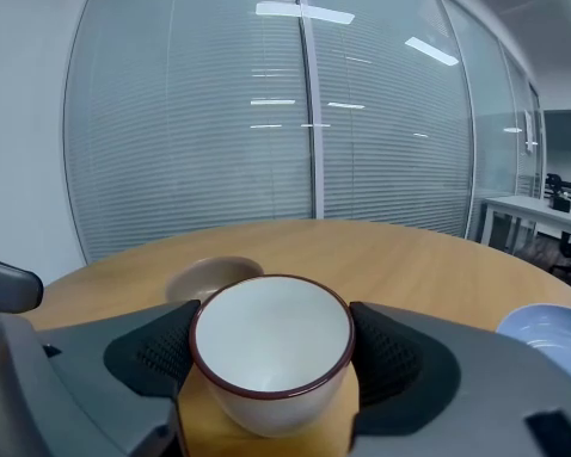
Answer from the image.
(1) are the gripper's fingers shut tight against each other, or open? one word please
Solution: open
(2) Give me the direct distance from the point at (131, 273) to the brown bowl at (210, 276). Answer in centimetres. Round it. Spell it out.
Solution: Twenty centimetres.
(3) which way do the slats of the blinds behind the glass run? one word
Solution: horizontally
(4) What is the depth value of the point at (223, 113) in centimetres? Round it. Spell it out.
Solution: Fifty-five centimetres.
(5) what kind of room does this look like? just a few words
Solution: an office with glass walls
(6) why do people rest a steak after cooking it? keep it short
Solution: so it keeps its juices
